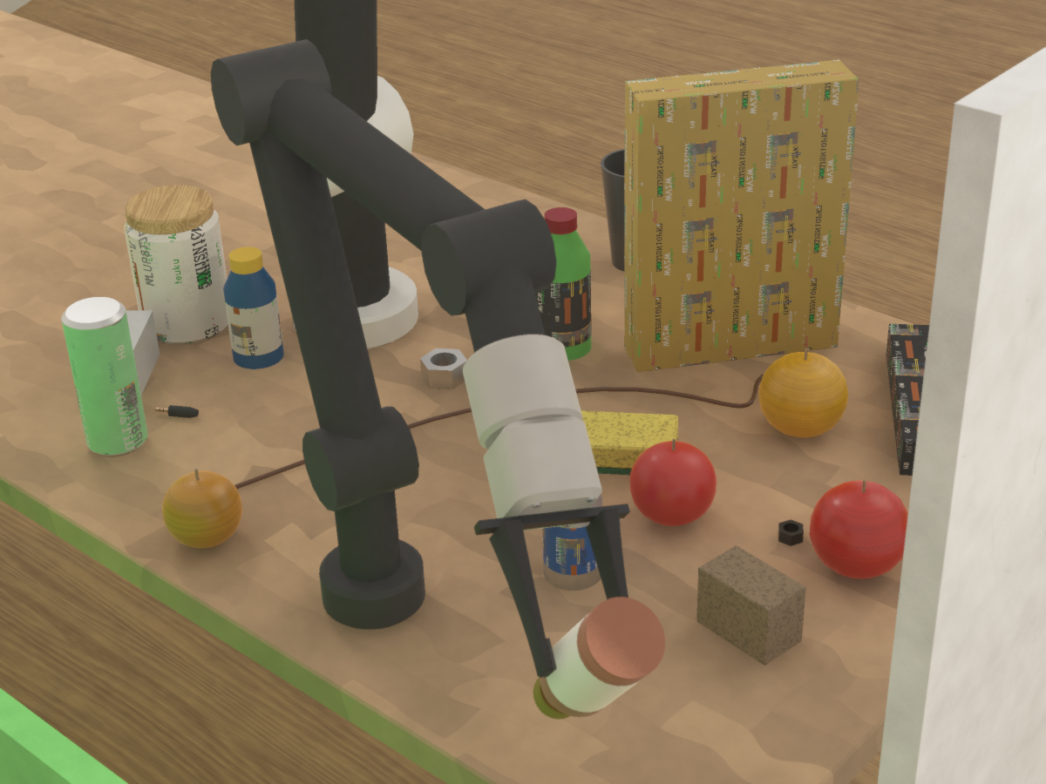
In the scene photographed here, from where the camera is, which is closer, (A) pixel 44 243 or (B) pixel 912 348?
(B) pixel 912 348

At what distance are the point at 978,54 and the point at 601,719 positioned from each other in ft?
11.124

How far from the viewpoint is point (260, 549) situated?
52.45 inches

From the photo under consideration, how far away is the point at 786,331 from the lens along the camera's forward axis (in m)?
1.552

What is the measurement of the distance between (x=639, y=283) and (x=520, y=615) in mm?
588

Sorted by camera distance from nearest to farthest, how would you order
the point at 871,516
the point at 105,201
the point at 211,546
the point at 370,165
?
the point at 370,165 → the point at 871,516 → the point at 211,546 → the point at 105,201

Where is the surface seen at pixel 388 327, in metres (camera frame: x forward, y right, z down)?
(1.590, -0.128, -0.061)

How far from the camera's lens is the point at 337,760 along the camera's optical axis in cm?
213.8

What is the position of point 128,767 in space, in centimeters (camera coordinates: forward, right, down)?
(213.8, -50.6, 48.1)

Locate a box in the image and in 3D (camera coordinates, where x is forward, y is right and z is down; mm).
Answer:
(736,212), at (1477, 190, -159)

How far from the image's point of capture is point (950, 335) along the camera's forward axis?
2.282 feet

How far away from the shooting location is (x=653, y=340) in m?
1.530

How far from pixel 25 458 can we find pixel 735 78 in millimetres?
699

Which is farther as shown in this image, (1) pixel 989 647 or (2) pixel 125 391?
(2) pixel 125 391

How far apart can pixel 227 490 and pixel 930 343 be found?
74.2 centimetres

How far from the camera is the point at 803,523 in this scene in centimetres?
134.0

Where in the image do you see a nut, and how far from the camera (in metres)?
[443, 368], 1.522 metres

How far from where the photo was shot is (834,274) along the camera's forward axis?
153.0 centimetres

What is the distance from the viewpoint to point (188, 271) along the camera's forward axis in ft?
5.154
